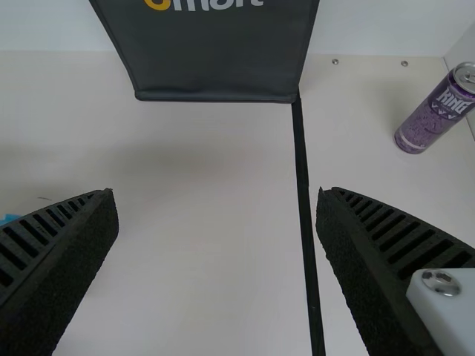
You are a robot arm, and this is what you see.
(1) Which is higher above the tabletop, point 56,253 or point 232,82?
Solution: point 56,253
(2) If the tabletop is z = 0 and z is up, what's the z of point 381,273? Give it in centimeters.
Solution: 36.2 centimeters
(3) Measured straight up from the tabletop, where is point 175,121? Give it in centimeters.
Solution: 0.0 centimeters
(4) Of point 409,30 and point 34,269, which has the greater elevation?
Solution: point 34,269
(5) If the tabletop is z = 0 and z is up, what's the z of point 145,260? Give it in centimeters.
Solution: 0.0 centimeters
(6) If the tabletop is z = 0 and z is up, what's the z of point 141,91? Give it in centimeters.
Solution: 1.7 centimeters
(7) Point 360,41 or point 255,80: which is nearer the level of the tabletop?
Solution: point 360,41
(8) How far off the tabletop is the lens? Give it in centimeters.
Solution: 43.5 centimeters
